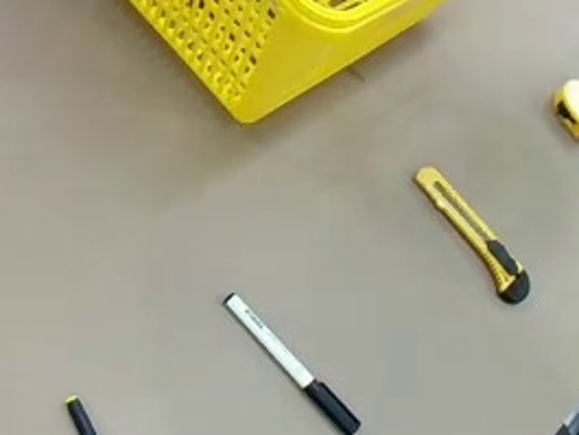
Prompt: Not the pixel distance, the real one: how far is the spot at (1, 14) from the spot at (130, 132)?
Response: As the crow flies, the spot at (1, 14) to the spot at (130, 132) is 154 mm.

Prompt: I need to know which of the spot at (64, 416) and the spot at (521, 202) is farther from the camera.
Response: Checking the spot at (64, 416) against the spot at (521, 202), the farther from the camera turns out to be the spot at (521, 202).

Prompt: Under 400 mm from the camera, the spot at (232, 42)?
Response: no

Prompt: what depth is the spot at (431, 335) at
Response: The camera is separated from the spot at (431, 335) by 634 mm.

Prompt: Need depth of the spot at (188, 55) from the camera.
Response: Looking through the camera, the spot at (188, 55) is about 633 mm away.

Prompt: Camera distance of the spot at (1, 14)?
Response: Along the camera's viewing axis, the spot at (1, 14) is 616 mm out.

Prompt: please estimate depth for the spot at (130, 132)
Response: Measured from the camera, the spot at (130, 132) is 612 mm away.

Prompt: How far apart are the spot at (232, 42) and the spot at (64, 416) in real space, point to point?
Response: The 3D distance between the spot at (232, 42) and the spot at (64, 416) comes to 290 mm.

